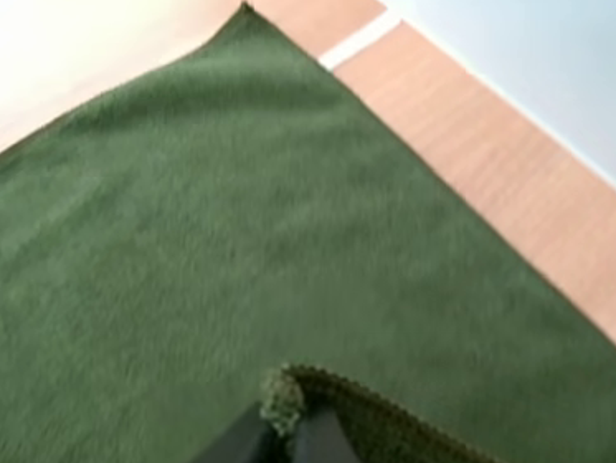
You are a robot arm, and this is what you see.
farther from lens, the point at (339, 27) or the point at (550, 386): the point at (339, 27)
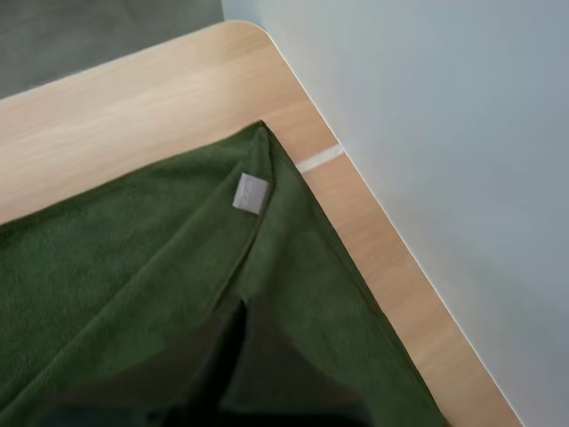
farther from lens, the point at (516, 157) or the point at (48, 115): the point at (48, 115)
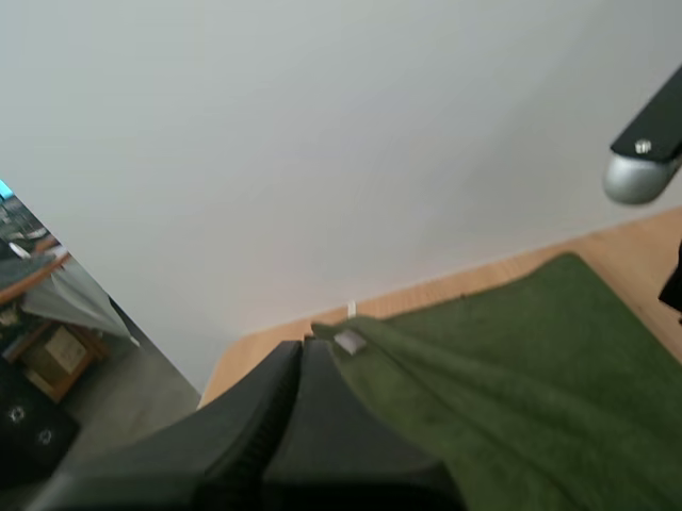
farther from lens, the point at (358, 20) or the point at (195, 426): the point at (358, 20)
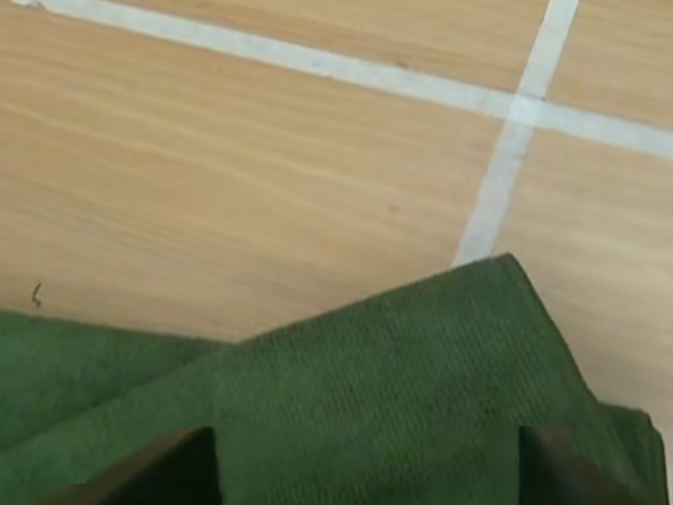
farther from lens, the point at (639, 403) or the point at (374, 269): the point at (374, 269)
